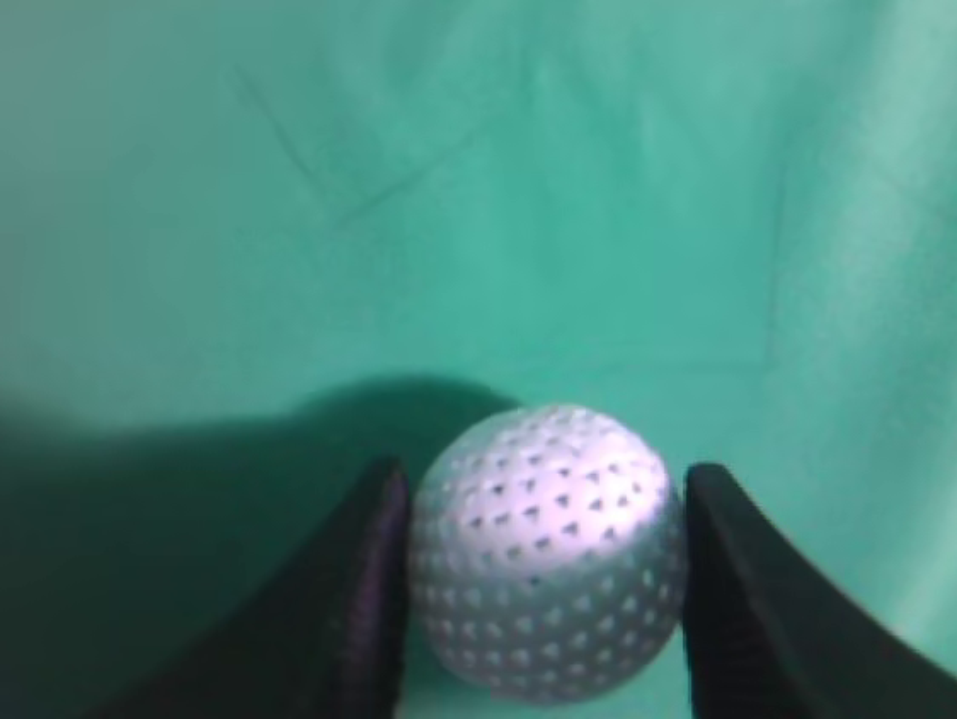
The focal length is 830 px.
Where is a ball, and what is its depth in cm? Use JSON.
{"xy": [550, 564], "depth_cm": 10.1}
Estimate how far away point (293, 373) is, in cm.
14.7
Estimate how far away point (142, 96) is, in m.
0.139
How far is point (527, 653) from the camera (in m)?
0.102
